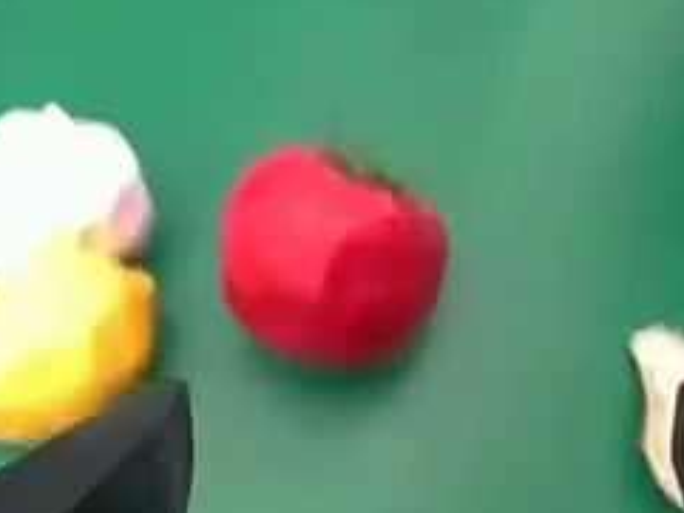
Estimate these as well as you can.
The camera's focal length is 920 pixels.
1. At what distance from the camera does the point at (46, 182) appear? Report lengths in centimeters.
28.1 cm or so.
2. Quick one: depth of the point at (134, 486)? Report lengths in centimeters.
Looks like 8.5 cm.
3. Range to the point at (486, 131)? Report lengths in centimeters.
Around 34.0 cm.
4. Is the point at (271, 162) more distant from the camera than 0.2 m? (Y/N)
Y
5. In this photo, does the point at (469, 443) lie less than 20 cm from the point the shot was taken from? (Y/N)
N
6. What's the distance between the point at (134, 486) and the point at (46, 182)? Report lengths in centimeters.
Best guess: 21.2 cm.
